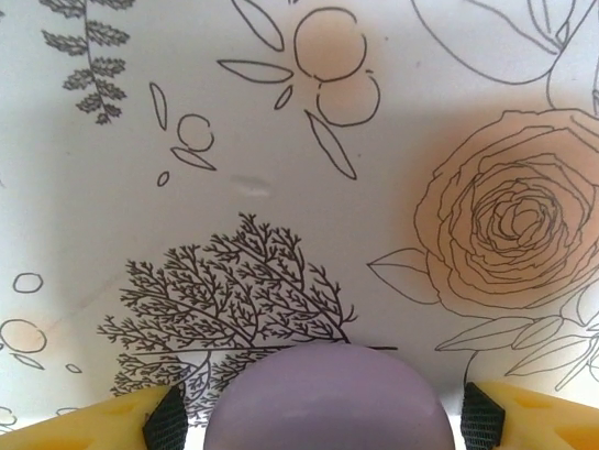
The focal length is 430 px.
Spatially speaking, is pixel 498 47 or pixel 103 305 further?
pixel 103 305

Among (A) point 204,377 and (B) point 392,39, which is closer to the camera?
(B) point 392,39

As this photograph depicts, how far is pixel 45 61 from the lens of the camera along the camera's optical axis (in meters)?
0.065

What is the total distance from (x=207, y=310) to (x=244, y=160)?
0.103 ft

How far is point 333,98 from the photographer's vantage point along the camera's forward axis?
6.6 cm

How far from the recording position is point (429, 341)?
84 mm

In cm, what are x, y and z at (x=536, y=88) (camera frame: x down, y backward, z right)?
(-2.1, -6.4, 3.6)

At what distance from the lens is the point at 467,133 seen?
0.219 ft

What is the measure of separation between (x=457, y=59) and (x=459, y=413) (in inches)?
2.92

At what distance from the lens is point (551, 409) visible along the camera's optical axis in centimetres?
7.1

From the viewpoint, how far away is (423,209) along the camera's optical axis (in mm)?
73

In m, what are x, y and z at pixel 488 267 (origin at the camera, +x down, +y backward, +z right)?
(0.008, -0.077, 0.035)

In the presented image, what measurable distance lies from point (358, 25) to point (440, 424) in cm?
6.9

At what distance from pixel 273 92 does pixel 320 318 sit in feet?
0.140

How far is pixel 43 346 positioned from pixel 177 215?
4.3 cm

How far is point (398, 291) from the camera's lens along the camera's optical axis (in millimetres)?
80

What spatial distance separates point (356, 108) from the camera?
0.066 meters

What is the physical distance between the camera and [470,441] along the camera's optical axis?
87 millimetres

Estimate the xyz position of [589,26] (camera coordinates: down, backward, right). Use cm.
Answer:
(-2.8, -6.0, 4.2)

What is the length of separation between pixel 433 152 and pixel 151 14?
4.6 centimetres
